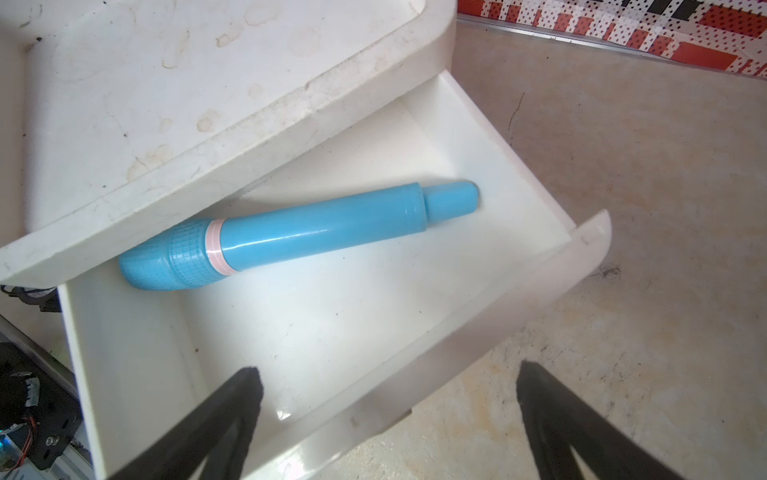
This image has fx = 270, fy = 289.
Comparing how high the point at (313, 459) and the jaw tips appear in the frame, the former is lower.
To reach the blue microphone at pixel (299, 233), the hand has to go left.
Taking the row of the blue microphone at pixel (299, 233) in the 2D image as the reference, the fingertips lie below it.
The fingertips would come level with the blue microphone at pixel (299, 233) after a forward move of 9 centimetres.
